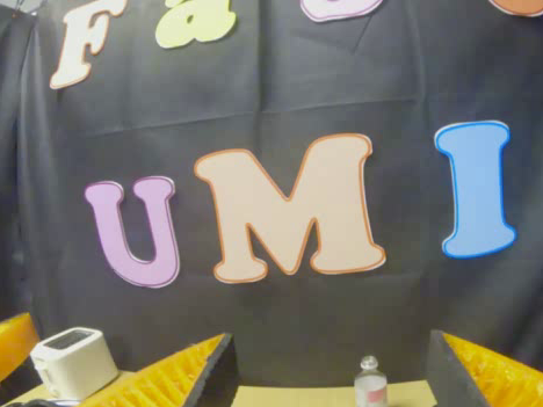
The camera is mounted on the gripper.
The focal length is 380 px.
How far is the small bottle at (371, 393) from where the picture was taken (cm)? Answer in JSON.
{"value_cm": 57.7}

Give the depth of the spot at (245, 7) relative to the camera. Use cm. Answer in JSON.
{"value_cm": 78.0}

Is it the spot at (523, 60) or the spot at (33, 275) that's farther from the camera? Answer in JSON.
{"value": "spot at (33, 275)"}

